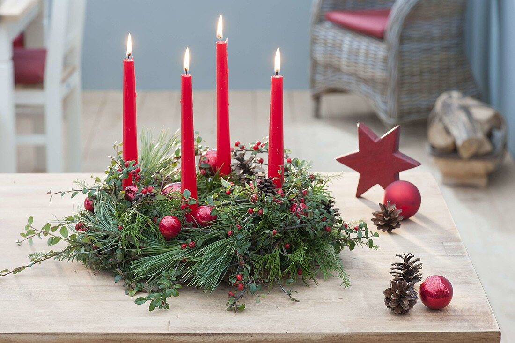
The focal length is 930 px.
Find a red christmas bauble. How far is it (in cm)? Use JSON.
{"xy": [403, 197], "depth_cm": 169.2}
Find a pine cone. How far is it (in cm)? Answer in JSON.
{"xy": [400, 297], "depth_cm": 142.4}
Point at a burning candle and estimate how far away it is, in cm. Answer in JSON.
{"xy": [222, 106], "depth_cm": 154.8}
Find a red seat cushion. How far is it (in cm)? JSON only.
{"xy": [362, 20], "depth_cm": 379.1}
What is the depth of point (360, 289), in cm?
148.8
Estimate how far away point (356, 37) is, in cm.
380.5
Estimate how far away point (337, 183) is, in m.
1.869
